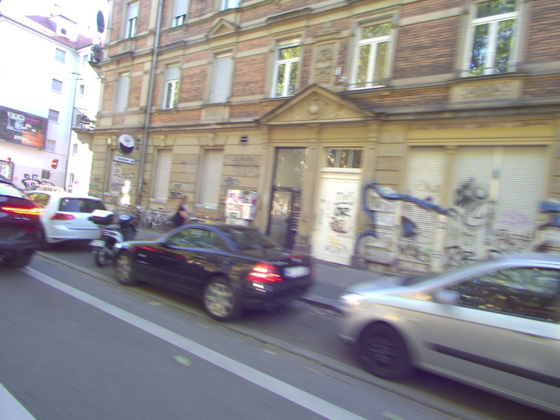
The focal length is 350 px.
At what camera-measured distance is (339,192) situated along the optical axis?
1122cm

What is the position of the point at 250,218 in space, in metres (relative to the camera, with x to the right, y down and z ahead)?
(-1.09, 0.29, 12.48)

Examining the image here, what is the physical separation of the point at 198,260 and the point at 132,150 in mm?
13021

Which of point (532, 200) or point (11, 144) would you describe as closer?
point (532, 200)

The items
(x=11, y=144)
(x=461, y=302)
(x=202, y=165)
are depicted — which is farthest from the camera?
(x=11, y=144)

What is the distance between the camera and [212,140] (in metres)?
14.1

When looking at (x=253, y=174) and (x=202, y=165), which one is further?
(x=202, y=165)

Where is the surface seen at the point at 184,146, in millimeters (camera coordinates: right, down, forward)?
(-4170, -2661, 15111)

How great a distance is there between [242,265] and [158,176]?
13040mm

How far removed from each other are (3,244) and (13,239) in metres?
0.19

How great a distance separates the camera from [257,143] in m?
12.9

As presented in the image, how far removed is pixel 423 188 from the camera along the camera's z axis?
9.90m

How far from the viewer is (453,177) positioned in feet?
31.0

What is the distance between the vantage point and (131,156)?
1690 centimetres

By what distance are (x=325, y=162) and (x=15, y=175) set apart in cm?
3074

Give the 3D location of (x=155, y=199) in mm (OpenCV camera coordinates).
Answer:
(-5851, -469, 16123)

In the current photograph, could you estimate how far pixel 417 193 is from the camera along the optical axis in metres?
9.93

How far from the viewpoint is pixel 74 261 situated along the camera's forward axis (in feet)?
25.4

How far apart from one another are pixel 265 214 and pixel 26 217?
7703mm

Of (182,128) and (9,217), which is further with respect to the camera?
(182,128)

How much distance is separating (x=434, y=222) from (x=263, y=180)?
5.85m

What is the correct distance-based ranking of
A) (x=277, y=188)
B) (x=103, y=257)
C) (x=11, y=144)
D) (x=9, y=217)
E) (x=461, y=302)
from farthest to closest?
1. (x=11, y=144)
2. (x=277, y=188)
3. (x=103, y=257)
4. (x=9, y=217)
5. (x=461, y=302)

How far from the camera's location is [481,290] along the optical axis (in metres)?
3.58
